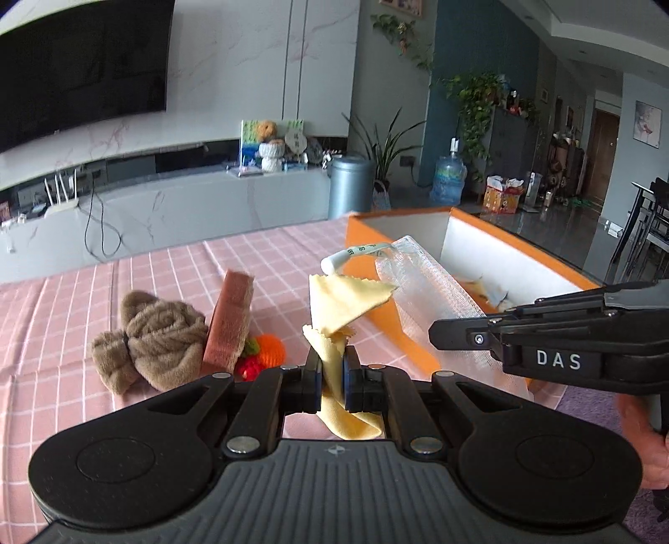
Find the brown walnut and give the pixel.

not in view

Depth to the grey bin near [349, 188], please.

161.9 cm

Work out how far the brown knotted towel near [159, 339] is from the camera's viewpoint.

25.9 cm

